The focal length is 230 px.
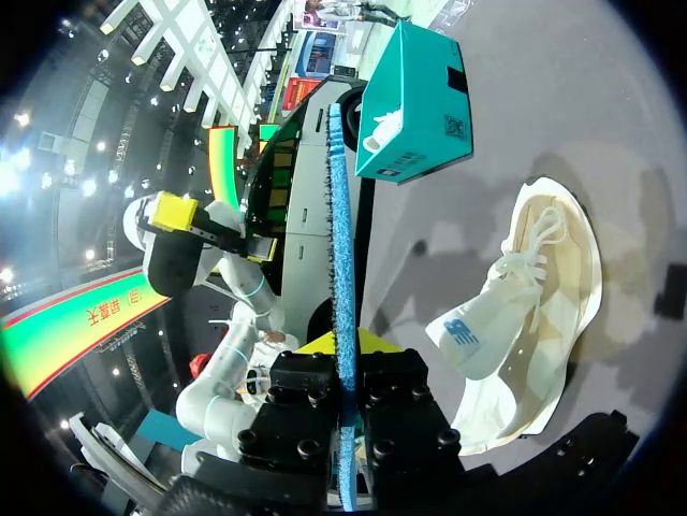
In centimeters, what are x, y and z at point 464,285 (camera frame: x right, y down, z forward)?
(19.3, 6.3, 34.3)

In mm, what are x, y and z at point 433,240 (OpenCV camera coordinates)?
(179, -16, 460)

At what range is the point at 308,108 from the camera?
96.64 inches

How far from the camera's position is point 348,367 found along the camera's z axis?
0.07 meters

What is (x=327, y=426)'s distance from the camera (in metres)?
0.06

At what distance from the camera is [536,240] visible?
5.56 inches

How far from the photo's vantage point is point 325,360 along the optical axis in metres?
0.08

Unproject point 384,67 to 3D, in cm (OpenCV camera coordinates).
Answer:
(9.6, -47.9, 46.1)

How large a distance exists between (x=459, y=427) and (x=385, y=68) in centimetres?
72.9

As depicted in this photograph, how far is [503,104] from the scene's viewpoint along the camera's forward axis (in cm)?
23.4

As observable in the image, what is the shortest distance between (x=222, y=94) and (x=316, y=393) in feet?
27.47

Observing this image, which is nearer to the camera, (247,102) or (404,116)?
(404,116)

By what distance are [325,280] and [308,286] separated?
0.718 feet

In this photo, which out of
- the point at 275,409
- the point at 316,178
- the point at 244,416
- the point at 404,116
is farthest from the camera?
the point at 316,178

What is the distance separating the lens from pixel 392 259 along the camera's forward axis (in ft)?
2.27

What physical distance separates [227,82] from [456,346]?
853.5 cm

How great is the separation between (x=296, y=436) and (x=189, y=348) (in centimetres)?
797.5

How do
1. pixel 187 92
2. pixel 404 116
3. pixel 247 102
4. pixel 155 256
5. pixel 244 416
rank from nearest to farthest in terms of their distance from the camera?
pixel 155 256
pixel 404 116
pixel 244 416
pixel 187 92
pixel 247 102

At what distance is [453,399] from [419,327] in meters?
0.20

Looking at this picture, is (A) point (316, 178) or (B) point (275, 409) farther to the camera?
(A) point (316, 178)

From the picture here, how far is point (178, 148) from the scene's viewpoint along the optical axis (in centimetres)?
448.4

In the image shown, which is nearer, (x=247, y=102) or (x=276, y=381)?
(x=276, y=381)

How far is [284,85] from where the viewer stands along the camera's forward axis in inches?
212.24
